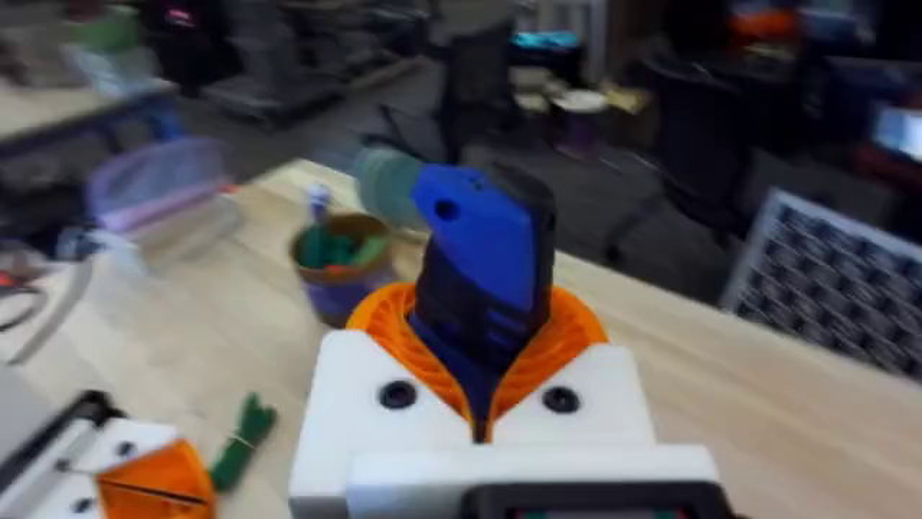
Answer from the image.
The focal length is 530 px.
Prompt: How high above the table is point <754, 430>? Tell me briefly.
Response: Measured up from the table, point <754, 430> is at 0mm.

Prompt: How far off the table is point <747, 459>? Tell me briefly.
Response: Point <747, 459> is 0mm above the table.

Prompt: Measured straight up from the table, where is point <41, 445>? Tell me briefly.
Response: Point <41, 445> is 196mm above the table.

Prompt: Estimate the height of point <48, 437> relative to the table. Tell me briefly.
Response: Point <48, 437> is 196mm above the table.

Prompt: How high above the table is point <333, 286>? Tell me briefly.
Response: Point <333, 286> is 65mm above the table.

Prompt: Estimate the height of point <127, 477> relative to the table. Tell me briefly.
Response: Point <127, 477> is 177mm above the table.

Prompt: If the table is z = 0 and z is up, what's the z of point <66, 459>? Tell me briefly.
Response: Relative to the table, the height of point <66, 459> is 188mm.

